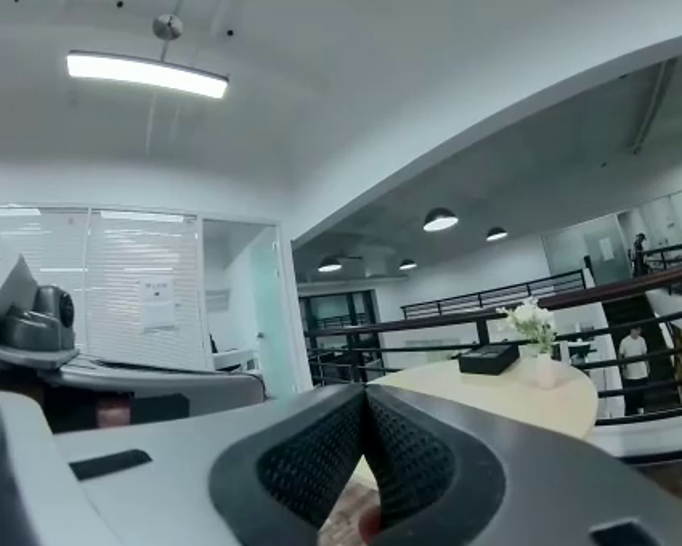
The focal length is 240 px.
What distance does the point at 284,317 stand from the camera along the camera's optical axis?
2756 mm

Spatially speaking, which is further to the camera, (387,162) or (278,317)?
(278,317)

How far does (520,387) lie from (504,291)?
6.105 meters

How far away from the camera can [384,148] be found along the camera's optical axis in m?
1.850

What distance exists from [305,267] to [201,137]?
11.976 feet

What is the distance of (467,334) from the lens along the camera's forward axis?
6720mm

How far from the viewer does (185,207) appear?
2353 mm

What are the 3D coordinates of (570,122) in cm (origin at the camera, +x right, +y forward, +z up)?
(350.7, 242.9, 238.8)

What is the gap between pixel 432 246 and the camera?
6417 mm

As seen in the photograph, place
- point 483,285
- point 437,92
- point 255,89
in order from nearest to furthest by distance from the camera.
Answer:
point 437,92 → point 255,89 → point 483,285

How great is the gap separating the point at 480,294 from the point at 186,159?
22.205ft

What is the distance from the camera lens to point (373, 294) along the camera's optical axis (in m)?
7.341

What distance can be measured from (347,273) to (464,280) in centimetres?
335.6

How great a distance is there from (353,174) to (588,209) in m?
5.573

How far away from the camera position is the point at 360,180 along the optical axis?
208.6 centimetres

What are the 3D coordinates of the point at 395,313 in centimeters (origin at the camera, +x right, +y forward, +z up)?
(176.6, 771.1, -134.5)

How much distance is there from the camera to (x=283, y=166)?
3081 millimetres

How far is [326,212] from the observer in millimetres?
2477

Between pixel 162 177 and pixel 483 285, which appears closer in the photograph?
pixel 162 177

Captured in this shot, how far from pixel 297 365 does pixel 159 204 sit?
7.426 ft

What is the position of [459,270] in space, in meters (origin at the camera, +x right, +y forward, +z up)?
(3.350, 6.356, 0.067)

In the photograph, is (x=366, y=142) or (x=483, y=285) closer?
(x=366, y=142)

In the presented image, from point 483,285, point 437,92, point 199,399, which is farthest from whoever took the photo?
point 483,285
